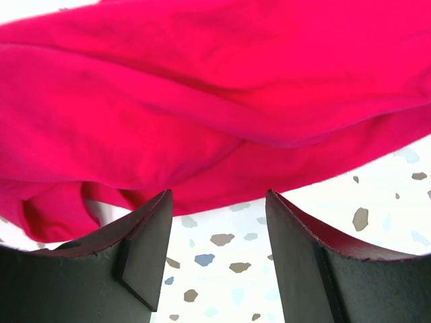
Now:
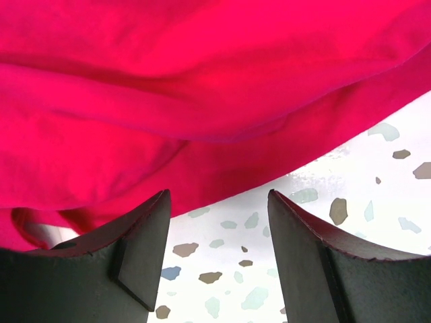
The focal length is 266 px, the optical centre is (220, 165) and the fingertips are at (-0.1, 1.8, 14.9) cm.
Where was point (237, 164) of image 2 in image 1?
[281, 168]
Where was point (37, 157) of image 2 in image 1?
[113, 141]
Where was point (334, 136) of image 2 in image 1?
[365, 154]
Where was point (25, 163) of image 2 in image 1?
[102, 145]
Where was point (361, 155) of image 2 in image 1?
[385, 173]
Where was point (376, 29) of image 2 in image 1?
[412, 74]
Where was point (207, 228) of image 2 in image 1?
[245, 222]
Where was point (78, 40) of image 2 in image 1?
[175, 53]
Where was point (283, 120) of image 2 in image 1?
[326, 135]
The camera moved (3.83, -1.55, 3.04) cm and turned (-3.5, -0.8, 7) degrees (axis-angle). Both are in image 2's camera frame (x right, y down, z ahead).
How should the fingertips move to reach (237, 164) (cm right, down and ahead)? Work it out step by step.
Same point in image 1: (281, 168)
Lens distortion: small
Without the rotation = (281, 168) rotated by (3.5, 0.8, -7) degrees = (284, 144)
Parallax in x = 284 − 237 = 47 px
Pixels from centre = 284 − 220 = 64 px
Depth = (focal length × move right − pixels from centre × move ahead) / parallax = (266 × 3.83 − 64 × 3.04) / 47 = (1018.78 − 194.56) / 47 = 824.22 / 47 = 17.5 cm
Right of the camera = (x − centre x) × depth / focal length = (237 − 220) × 17.5 / 266 = 1.1 cm
Down from the camera = (y − centre y) × depth / focal length = (164 − 165) × 17.5 / 266 = -0.1 cm
Offset = (right, down, depth) − fingertips = (1.1, -0.1, 17.5) − (-0.1, 1.8, 14.9) = (1.2, -1.9, 2.6) cm
If I closed now, would that point be between the fingertips? no
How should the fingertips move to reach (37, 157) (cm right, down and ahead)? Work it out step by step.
Same point in image 1: (113, 141)
Lens distortion: small
Without the rotation = (113, 141) rotated by (3.5, 0.8, -7) degrees = (114, 138)
Parallax in x = 114 − 37 = 77 px
Pixels from centre = 114 − 220 = -106 px
Depth = (focal length × move right − pixels from centre × move ahead) / parallax = (266 × 3.83 − (-106) × 3.04) / 77 = (1018.78 − (-322.24)) / 77 = 1341.02 / 77 = 17.4 cm
Right of the camera ≈ -12.2 cm
Down from the camera ≈ -0.5 cm
Offset = (right, down, depth) − fingertips = (-12.2, -0.5, 17.4) − (-0.1, 1.8, 14.9) = (-12.1, -2.3, 2.5) cm
If I closed now, would that point be between the fingertips? no
